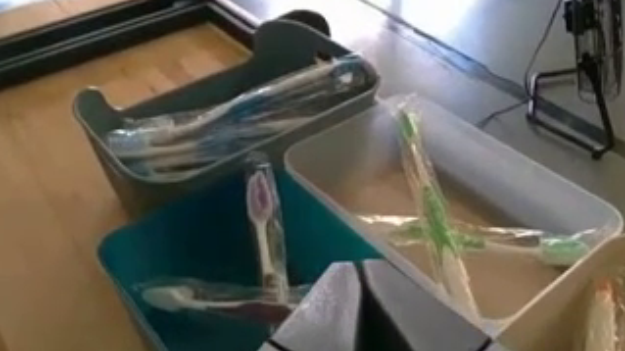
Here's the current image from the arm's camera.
I want the depth gap: how far behind point [55, 161] is point [606, 183] in centimeters? Reply in plain English.
Along the optical axis, point [606, 183] is offset behind point [55, 161] by 126 cm.

Please give distance of point [526, 65] from point [277, 314]. Give it in centimeters. Reply in plain English.
The segment joining point [526, 65] and point [277, 314] has a length of 216 cm.

How far does the camera sit from point [590, 67] in centimeters? Reply in plain English.
Point [590, 67] lies at roughly 175 cm from the camera.

What depth would a depth sensor at the camera report for point [494, 104] in centimeters? Reply in plain English.
Point [494, 104] appears at a camera distance of 211 cm.

Pick the farther one: point [126, 57] or point [277, 314]. Reply in plain English.
When point [126, 57] and point [277, 314] are compared by camera distance, the farther is point [126, 57].

